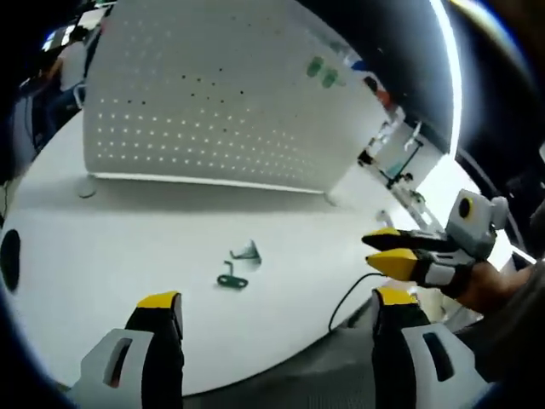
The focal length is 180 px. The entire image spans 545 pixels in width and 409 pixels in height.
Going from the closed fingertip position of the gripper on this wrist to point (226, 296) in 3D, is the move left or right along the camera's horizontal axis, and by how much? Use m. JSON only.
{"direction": "left", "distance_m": 0.064}

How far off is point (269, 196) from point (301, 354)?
358mm

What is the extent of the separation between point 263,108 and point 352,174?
3.364ft

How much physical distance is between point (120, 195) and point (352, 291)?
50.3cm

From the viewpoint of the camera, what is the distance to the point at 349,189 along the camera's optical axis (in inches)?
33.52

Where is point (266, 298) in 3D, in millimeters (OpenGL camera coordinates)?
(-13, -136, -250)

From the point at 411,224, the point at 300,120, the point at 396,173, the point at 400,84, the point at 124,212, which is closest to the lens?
the point at 124,212

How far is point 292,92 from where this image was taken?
0.29m

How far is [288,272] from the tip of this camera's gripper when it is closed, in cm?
19.7

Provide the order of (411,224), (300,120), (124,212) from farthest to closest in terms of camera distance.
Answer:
(411,224)
(300,120)
(124,212)

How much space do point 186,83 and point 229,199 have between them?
244mm

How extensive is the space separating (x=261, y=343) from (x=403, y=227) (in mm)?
1184

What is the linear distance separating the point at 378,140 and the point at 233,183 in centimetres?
478.4

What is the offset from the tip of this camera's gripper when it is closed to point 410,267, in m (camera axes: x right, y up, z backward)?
(0.127, -0.003, -0.001)

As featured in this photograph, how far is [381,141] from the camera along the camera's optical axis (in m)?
3.97

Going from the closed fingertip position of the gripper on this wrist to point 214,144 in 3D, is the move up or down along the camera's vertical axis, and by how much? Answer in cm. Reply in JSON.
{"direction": "up", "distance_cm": 17.0}

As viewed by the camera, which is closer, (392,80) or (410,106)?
(392,80)

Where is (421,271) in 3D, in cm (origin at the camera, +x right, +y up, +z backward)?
(13.7, -5.9, -12.0)

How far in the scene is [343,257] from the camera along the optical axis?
0.42 meters

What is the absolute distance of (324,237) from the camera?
0.45 metres

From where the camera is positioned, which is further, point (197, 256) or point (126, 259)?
point (197, 256)

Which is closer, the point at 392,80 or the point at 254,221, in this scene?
the point at 254,221

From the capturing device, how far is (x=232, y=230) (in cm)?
31.8

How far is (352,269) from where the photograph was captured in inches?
15.78

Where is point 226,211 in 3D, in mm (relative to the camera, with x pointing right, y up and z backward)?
(-94, -7, -343)

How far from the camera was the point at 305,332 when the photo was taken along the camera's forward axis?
0.759 feet

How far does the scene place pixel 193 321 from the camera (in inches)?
6.89
